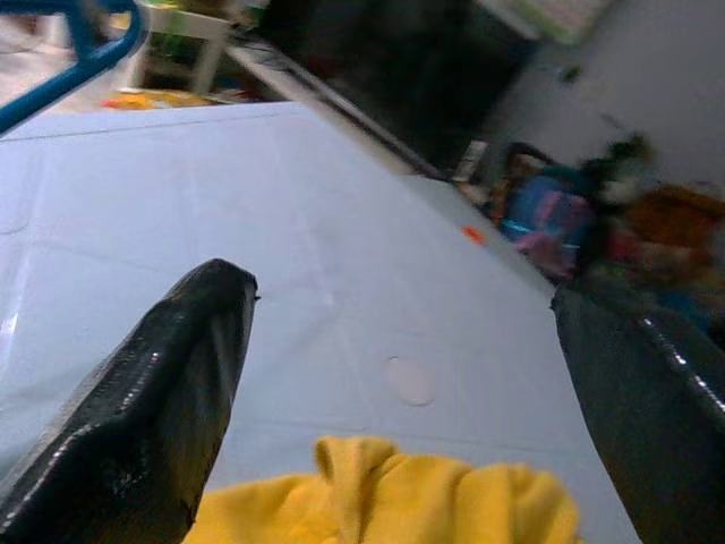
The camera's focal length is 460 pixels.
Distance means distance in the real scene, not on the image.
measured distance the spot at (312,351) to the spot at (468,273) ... 31.2 cm.
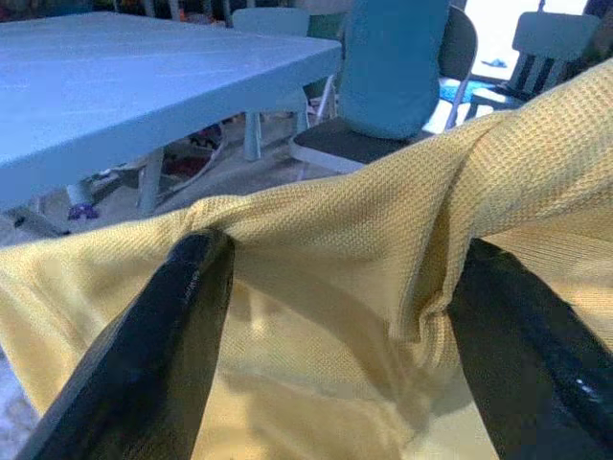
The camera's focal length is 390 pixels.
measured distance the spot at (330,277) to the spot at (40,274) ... 8.4 cm.
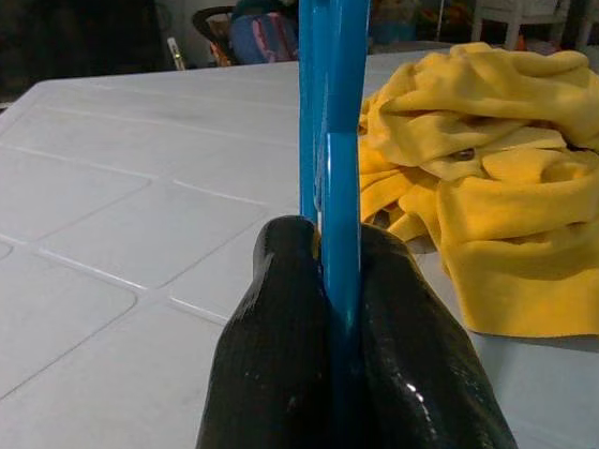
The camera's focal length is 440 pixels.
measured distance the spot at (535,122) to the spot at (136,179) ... 29.6 cm.
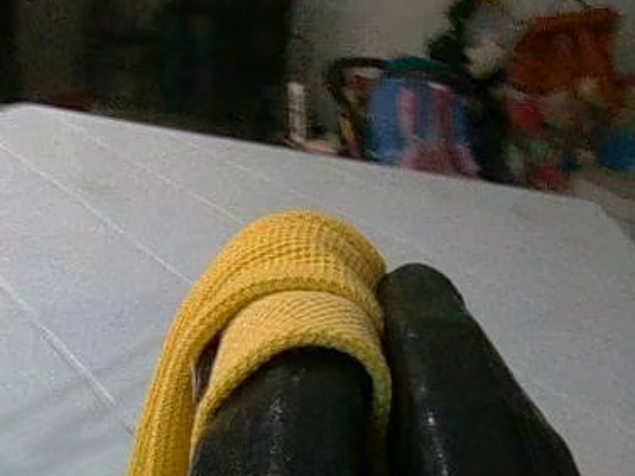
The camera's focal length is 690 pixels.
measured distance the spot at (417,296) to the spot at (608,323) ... 48.5 cm.
